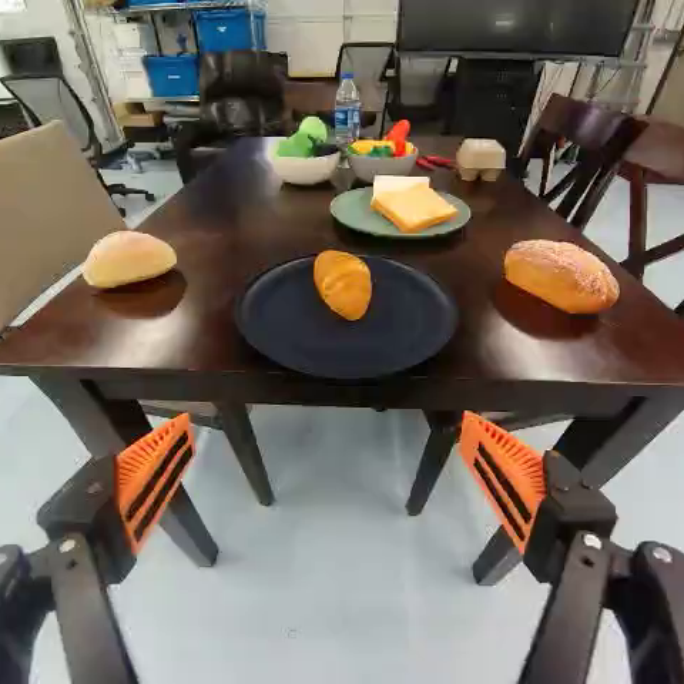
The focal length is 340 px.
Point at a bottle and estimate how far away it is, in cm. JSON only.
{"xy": [348, 111], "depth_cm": 82.0}
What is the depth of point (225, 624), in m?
0.752
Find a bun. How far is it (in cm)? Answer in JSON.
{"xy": [128, 261], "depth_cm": 43.5}
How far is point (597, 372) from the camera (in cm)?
33.7
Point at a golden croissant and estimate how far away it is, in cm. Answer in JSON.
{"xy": [344, 285], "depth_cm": 38.5}
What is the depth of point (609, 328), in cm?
39.0
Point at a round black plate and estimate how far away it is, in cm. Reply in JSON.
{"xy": [278, 325], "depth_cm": 38.5}
